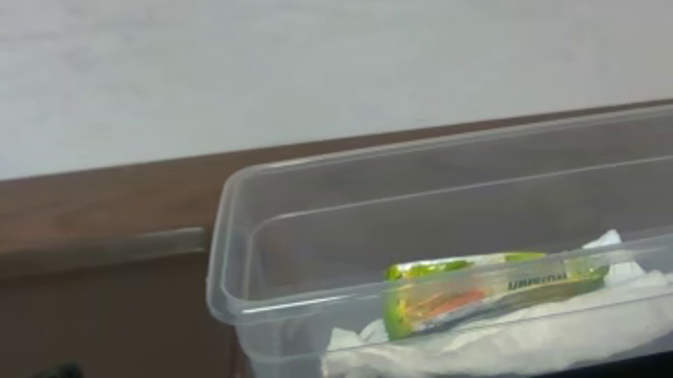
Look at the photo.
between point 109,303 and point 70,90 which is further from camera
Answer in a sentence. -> Out of point 109,303 and point 70,90, the one further from the camera is point 70,90.
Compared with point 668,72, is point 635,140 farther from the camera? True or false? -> False.
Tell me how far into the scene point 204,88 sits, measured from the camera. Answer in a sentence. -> From where the picture was taken, point 204,88 is about 59.5 cm away.
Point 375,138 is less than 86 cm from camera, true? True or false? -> True.
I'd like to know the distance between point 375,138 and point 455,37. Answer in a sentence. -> Point 455,37 lies at a distance from point 375,138 of about 12.9 cm.
